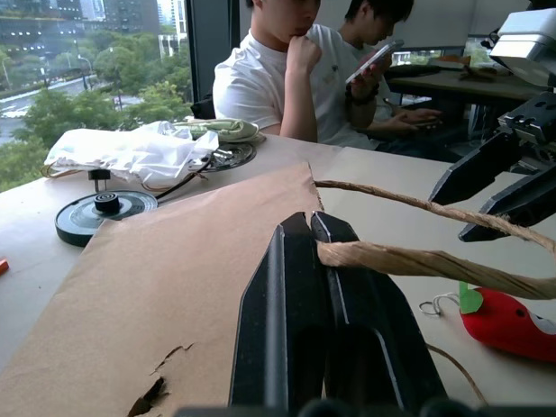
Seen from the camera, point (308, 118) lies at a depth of 85.2cm.
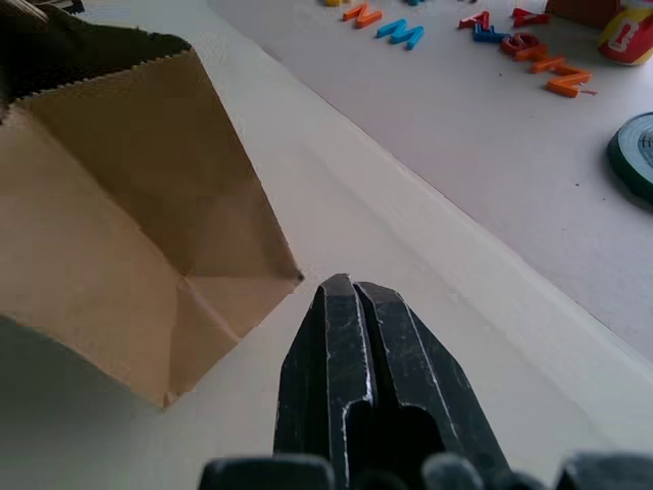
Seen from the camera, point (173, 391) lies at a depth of 19.2cm.
